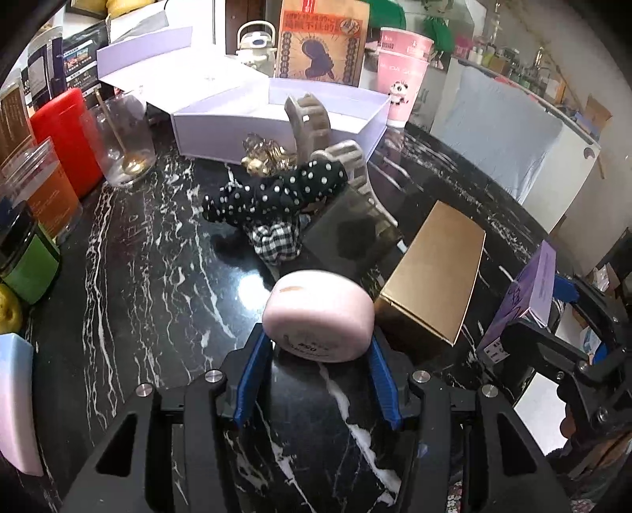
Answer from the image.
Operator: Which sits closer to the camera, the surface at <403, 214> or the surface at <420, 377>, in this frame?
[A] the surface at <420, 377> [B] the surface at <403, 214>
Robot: [A] the surface at <420, 377>
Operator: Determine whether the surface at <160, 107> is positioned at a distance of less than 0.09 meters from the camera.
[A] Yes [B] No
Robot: [B] No
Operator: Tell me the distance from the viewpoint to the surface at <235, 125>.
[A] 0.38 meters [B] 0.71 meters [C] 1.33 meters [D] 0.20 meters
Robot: [D] 0.20 meters
